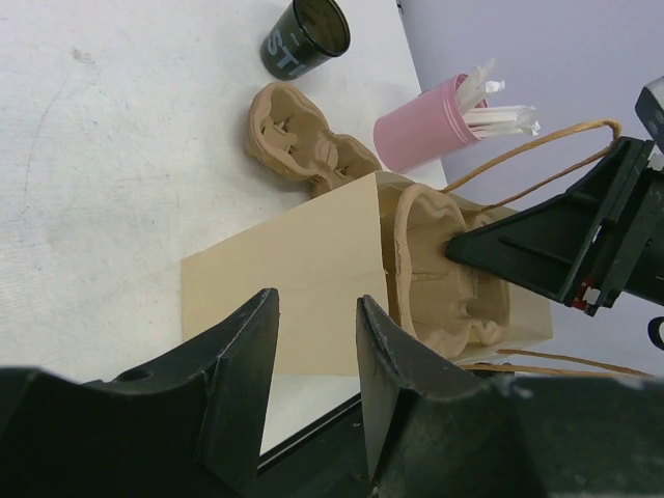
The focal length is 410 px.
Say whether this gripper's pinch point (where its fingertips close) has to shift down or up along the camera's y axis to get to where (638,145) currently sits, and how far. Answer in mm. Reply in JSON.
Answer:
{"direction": "up", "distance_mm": 77}

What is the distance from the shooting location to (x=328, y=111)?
0.624 m

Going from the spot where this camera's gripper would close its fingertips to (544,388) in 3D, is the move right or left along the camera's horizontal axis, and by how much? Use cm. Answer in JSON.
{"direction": "right", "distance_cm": 2.2}

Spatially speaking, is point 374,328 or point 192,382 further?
point 374,328

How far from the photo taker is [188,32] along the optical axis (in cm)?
48.2

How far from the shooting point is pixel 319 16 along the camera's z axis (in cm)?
52.2

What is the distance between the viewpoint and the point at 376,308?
0.402ft

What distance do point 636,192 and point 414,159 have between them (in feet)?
1.487

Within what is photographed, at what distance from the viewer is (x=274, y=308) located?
141 millimetres

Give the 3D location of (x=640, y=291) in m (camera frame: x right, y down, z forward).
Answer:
(0.185, 0.022, 0.239)

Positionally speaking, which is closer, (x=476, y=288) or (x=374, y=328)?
(x=374, y=328)

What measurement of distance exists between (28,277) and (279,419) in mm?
290

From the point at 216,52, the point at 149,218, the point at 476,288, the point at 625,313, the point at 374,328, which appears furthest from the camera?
the point at 625,313

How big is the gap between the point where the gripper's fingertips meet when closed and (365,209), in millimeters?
97

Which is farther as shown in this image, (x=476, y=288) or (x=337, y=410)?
(x=337, y=410)

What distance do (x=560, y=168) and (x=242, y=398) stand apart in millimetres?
788

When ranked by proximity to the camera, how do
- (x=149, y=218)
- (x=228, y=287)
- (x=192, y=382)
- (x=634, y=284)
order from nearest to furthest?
(x=192, y=382) → (x=634, y=284) → (x=228, y=287) → (x=149, y=218)

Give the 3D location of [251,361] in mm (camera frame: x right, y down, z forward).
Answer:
(-20, 28, 104)

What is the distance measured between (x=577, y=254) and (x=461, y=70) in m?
0.710

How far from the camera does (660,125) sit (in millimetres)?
260

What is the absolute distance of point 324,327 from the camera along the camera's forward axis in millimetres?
252

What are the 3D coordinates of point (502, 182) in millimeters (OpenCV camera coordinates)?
(342, -142, 804)

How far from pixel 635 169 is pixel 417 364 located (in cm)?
21.7

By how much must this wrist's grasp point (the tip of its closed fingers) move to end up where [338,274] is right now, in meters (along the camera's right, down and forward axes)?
(0.010, -0.005, 0.096)

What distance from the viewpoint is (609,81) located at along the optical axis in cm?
65.3

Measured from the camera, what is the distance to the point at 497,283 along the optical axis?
30.7 centimetres

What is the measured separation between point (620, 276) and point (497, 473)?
0.242 m
